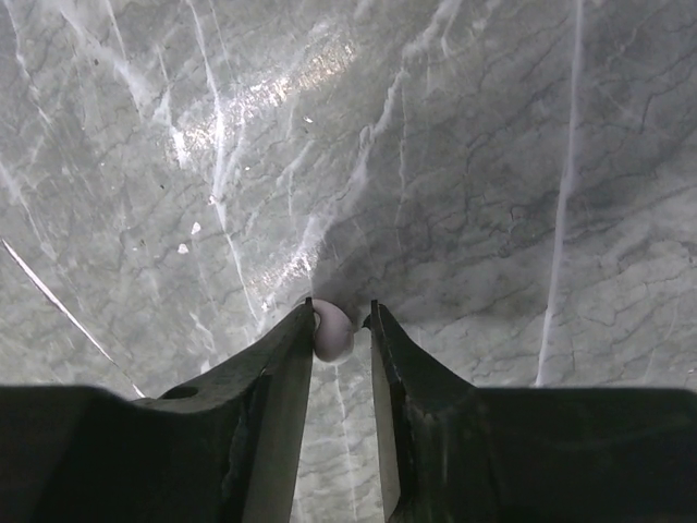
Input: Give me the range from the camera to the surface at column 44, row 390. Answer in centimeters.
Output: Approximately 3.4 cm.
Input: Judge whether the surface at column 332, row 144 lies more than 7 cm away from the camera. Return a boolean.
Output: True
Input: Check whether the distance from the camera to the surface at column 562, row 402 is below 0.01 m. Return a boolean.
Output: False
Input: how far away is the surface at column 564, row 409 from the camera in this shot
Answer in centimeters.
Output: It's about 3.2 cm away.
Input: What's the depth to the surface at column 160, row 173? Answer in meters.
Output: The camera is 0.140 m from the surface at column 160, row 173.
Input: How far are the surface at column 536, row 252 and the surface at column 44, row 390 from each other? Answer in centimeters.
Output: I get 12.7 cm.
